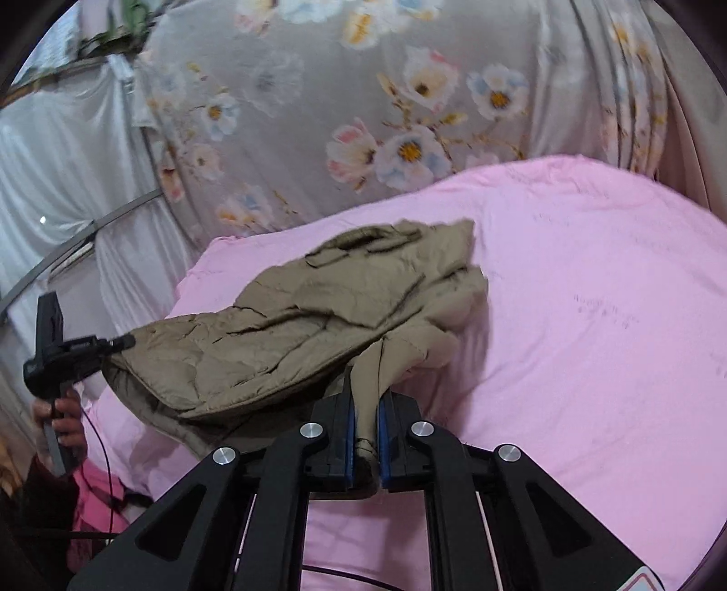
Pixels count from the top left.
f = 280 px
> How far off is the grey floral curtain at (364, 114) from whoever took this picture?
0.641 m
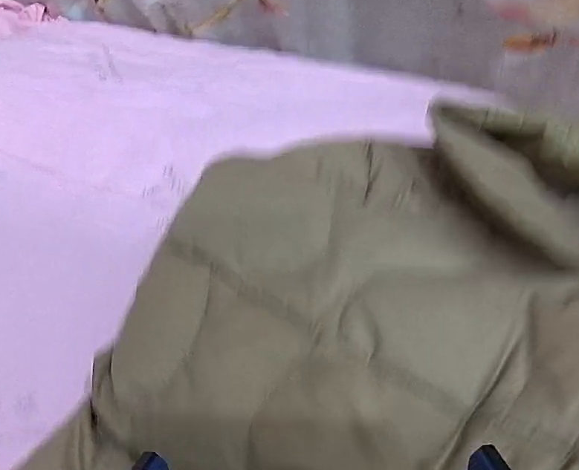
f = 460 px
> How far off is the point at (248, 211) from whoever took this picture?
0.240 m
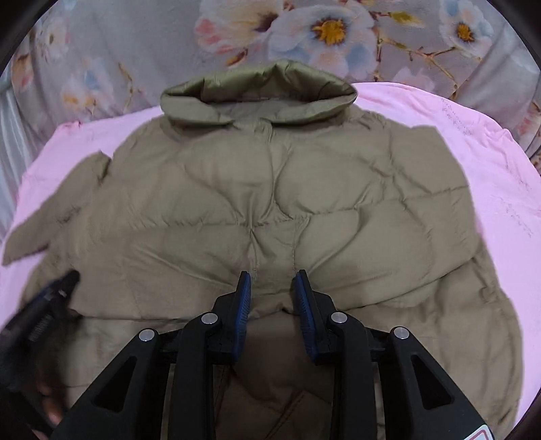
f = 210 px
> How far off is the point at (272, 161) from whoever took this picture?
0.168 m
